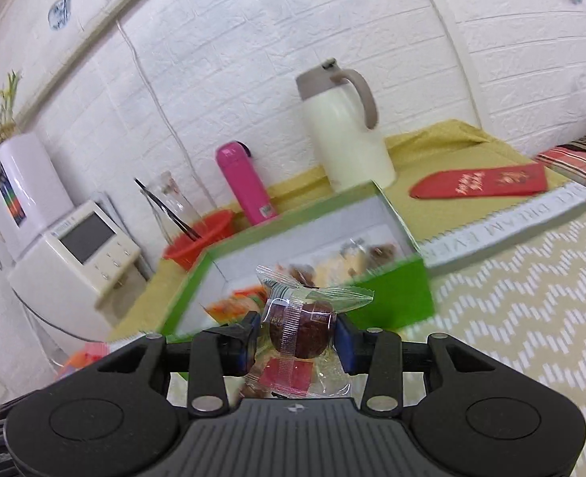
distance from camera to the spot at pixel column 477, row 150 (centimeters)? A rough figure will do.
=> 48
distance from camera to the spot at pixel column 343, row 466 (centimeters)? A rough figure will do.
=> 4
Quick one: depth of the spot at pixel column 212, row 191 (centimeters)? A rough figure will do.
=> 69
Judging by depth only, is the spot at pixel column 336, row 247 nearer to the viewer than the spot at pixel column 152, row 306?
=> Yes.
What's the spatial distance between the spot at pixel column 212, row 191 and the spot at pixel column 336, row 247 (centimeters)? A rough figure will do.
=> 39
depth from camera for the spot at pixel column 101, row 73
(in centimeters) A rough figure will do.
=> 56
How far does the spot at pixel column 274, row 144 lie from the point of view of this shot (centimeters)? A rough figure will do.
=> 63
